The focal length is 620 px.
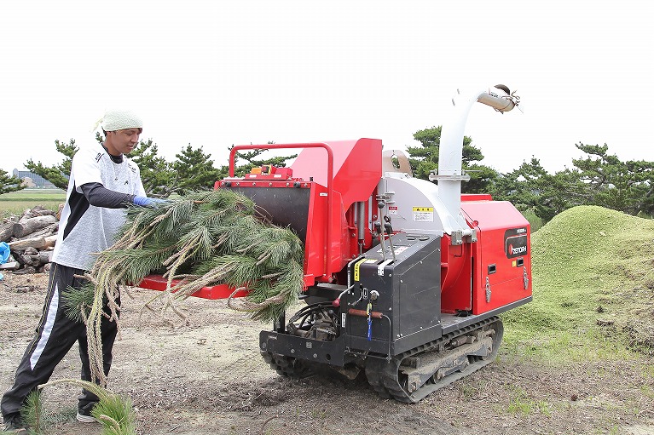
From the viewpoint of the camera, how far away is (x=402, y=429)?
4500mm

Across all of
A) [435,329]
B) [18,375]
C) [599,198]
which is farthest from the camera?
[599,198]

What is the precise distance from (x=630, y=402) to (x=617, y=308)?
2881 millimetres

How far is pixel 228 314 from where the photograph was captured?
824 centimetres

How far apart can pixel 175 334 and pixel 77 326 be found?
10.3 feet

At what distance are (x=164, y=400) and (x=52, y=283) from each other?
1435 mm

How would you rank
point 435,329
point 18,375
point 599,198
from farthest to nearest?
point 599,198 > point 435,329 > point 18,375

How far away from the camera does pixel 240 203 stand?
448 cm

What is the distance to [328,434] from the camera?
4.37m

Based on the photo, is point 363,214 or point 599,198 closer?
point 363,214

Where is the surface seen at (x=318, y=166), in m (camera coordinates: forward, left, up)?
(5.01, 0.07, 0.41)

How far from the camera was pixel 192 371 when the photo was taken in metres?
5.79

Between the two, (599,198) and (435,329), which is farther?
(599,198)

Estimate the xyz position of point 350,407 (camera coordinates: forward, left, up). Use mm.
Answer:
(4902, -188, -1496)

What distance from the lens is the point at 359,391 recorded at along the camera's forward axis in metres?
5.27

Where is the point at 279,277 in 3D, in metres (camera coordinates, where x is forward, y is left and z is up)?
(4.02, 0.31, -0.39)

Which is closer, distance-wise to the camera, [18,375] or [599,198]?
[18,375]

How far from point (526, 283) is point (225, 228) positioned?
137 inches

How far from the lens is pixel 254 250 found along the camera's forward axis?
157 inches

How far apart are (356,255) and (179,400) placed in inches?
72.1

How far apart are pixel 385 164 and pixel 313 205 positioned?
1.45 meters

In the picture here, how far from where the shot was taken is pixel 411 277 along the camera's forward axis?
4.59 m

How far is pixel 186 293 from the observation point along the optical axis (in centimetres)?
368
